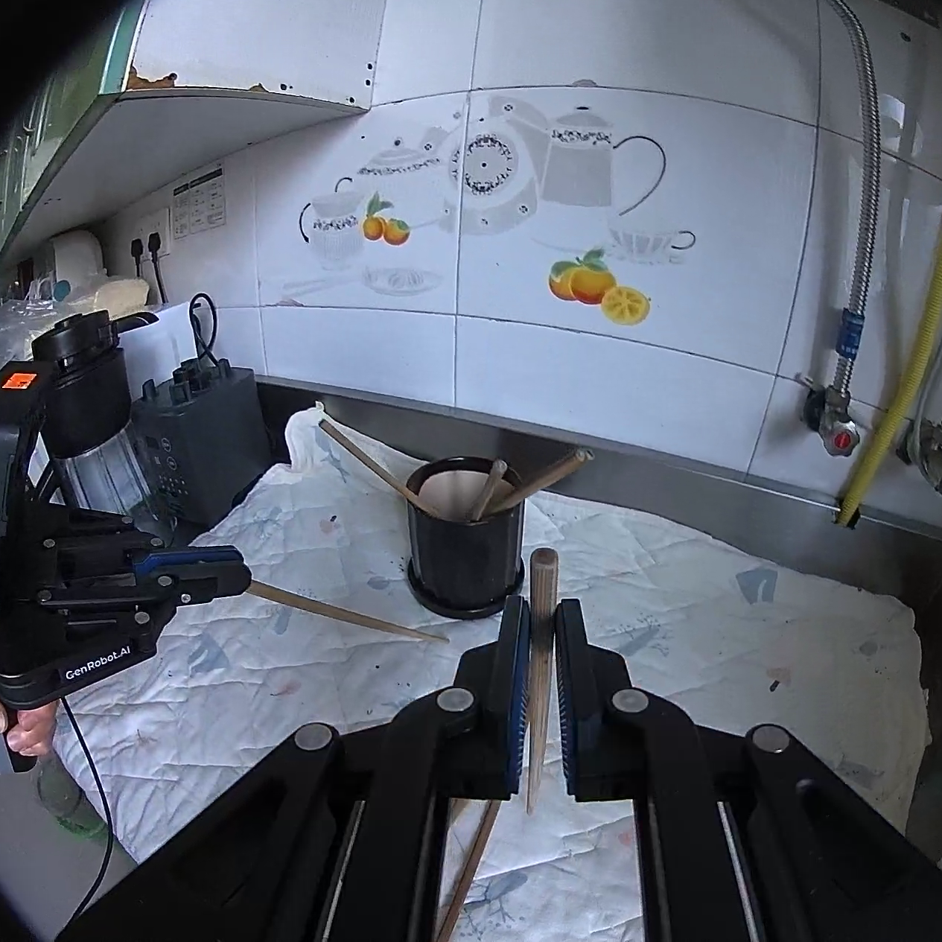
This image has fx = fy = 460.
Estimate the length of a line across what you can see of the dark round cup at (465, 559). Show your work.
Physical size ≈ 14.8 cm
Edge pixels: (465, 457), (466, 618)
Size in the image = √((466 − 465)² + (618 − 457)²) = 161 px
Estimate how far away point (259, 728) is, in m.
0.270
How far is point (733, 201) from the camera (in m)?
0.314
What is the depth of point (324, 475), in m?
0.554
